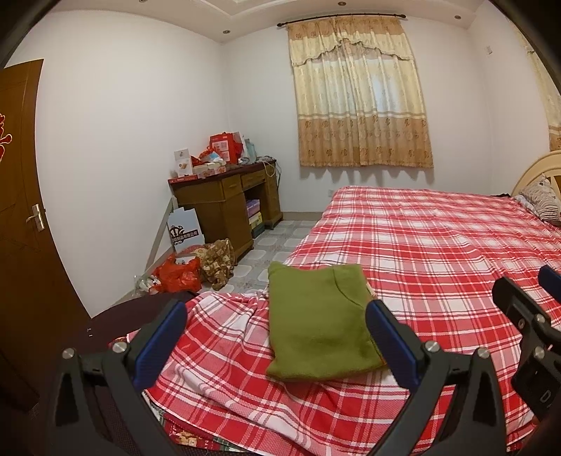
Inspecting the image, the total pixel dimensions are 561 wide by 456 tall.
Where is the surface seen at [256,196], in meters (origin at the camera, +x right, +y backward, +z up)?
(-0.173, -2.169, 0.426)

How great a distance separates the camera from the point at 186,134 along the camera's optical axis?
5.590 feet

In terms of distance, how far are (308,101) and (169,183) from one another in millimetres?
1582

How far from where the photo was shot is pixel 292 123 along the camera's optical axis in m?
2.070

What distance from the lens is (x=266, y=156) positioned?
233.3 cm

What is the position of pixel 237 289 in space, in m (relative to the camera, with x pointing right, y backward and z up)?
(-0.231, -1.372, -0.340)

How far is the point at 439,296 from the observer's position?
33.3 centimetres

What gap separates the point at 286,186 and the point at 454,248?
2.051 metres

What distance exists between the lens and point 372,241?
605 mm

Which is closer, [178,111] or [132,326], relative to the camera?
[132,326]

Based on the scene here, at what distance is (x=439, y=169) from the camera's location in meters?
1.592

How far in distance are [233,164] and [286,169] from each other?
0.739m

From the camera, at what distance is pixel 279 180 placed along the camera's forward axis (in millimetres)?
2401

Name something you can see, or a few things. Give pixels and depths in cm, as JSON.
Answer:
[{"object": "green garment", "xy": [316, 327], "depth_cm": 28.3}, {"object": "red-checked bed", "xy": [438, 246], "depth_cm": 52.0}]

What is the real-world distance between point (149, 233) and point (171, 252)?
287 millimetres

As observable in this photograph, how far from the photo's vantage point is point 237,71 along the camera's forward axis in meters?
2.006

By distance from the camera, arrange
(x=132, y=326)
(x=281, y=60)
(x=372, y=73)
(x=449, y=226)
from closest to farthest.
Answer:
(x=132, y=326)
(x=449, y=226)
(x=372, y=73)
(x=281, y=60)
